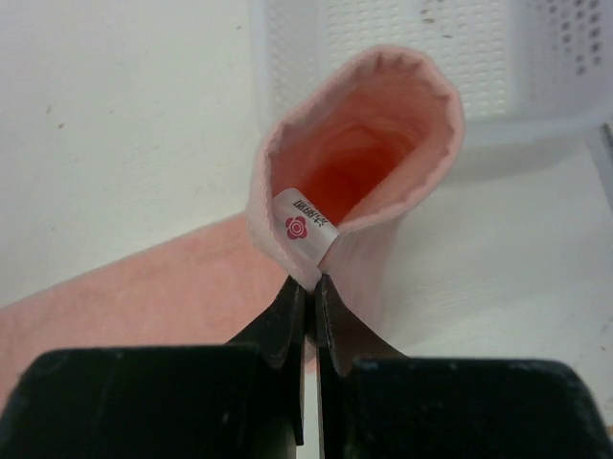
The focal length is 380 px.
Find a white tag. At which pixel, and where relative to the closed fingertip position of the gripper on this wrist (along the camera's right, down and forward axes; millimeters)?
[305, 222], offset (-2, -23, -14)

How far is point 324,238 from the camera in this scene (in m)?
0.134

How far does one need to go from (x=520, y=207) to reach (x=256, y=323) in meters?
0.343

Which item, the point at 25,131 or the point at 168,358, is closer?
the point at 168,358

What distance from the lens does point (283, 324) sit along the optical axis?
0.093 metres

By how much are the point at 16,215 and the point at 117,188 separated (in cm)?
14.5

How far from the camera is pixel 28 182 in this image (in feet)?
1.505

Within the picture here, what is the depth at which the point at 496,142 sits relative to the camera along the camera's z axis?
11.01 inches

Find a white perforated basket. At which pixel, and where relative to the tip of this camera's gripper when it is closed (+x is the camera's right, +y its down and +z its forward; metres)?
(498, 57), offset (0.179, -0.190, 0.211)

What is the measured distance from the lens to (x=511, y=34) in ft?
1.173

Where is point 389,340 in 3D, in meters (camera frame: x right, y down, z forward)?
(0.076, 0.107, 0.382)

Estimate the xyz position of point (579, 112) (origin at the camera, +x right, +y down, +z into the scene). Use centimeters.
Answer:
(18.5, -8.6, 25.9)

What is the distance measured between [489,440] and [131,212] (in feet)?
1.522

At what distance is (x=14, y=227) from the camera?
46.3 centimetres

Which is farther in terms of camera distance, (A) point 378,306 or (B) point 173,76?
(B) point 173,76

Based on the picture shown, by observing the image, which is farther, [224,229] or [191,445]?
[224,229]

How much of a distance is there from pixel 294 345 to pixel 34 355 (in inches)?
20.60

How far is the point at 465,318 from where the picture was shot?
14.52 inches

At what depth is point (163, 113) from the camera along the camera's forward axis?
425mm
